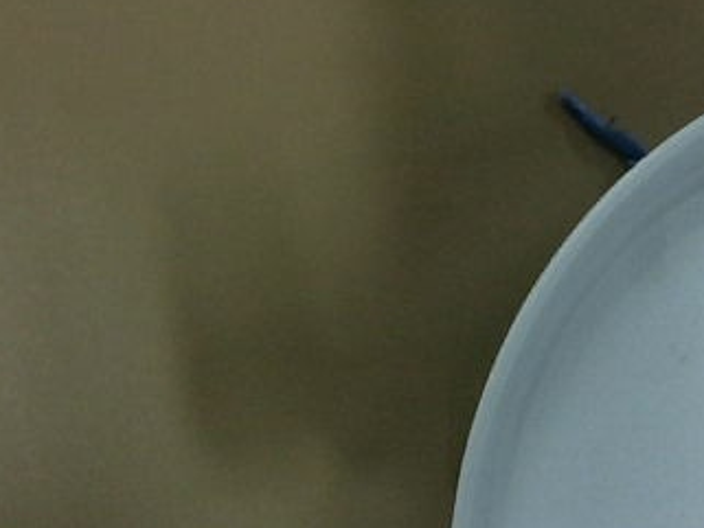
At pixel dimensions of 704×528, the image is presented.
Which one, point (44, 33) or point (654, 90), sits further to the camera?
point (654, 90)

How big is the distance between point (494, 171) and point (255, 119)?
0.05m

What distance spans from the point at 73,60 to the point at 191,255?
0.04m

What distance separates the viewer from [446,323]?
0.705 ft

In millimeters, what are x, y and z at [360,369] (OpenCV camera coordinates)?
(2, 22, 213)

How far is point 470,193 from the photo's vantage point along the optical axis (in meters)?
0.21

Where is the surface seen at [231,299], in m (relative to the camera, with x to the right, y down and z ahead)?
(-0.024, 0.007, 0.207)

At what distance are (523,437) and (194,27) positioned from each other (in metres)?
0.10

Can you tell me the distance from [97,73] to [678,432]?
142 mm

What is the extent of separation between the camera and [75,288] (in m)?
0.20

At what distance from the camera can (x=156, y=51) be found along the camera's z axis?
0.647ft

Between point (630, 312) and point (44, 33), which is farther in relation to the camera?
point (630, 312)

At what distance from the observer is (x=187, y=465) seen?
21.1 centimetres

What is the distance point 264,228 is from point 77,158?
0.04 metres

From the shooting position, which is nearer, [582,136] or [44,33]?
[44,33]

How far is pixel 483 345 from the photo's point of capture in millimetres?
217

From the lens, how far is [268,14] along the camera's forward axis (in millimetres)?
200

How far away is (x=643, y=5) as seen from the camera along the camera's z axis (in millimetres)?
213

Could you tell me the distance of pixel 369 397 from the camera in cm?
21.5

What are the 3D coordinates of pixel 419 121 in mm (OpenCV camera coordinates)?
(14, -29, 208)

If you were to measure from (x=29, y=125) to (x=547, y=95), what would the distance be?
102 mm
